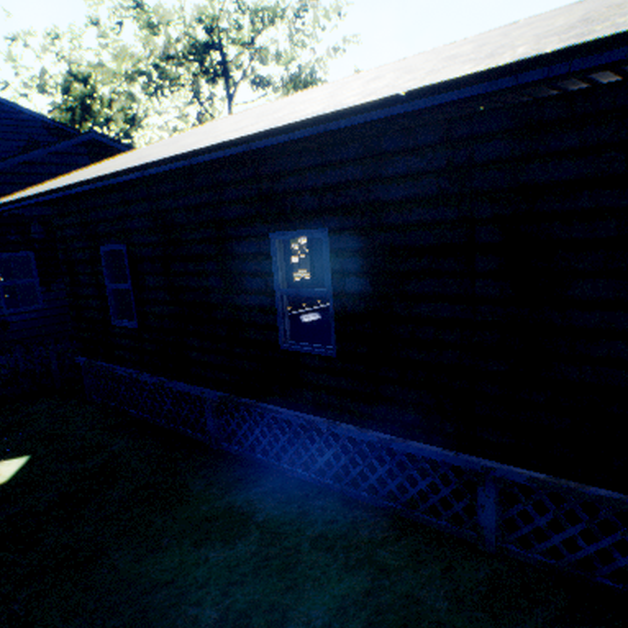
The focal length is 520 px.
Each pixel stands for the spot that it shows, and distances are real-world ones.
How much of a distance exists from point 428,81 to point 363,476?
212 inches

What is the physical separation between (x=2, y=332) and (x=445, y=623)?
13704 millimetres

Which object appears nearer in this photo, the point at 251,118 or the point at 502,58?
the point at 502,58

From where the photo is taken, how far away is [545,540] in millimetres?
5692

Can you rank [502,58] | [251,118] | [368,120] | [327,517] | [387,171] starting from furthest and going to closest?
[251,118] > [327,517] > [387,171] > [368,120] > [502,58]

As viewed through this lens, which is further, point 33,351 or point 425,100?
point 33,351

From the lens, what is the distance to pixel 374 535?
6029 millimetres

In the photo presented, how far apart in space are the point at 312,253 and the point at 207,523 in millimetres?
12177

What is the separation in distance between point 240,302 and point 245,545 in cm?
340

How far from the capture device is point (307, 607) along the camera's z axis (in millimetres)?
4911

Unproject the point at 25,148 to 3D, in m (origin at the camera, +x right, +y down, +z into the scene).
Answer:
(-12.66, -7.16, 23.61)

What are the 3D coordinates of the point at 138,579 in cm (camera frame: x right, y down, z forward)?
(-192, 291, 553)

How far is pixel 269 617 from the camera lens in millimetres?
4815

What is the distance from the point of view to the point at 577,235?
4.50 m

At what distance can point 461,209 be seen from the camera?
5.18 metres

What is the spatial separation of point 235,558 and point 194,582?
545 mm

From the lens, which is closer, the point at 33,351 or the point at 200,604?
the point at 200,604

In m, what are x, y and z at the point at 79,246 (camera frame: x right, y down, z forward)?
(-4.93, -1.37, 11.15)

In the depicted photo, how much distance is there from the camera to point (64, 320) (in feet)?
50.2

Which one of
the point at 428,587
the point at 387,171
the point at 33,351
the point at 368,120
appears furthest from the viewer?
the point at 33,351

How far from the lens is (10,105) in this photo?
74.4 feet

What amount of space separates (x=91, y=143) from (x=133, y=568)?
13407mm

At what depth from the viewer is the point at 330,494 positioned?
708 cm
